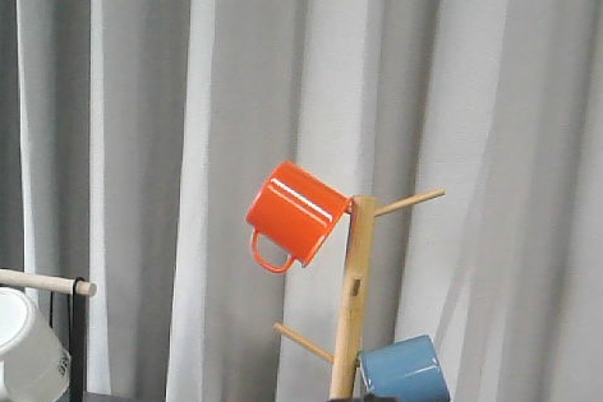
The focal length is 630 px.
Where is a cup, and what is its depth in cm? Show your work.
Pixel: (294, 211)
Edges: (254, 200), (323, 242)
Apparent span = sqrt((323 - 254)^2 + (242 - 200)^2) = 81 px
Actual span: about 6.8 cm
Depth = focal length * actual span / apparent span = 630 * 6.8 / 81 = 52.9 cm
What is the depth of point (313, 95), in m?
0.675
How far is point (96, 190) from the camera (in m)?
0.717
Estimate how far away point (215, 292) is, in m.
0.735
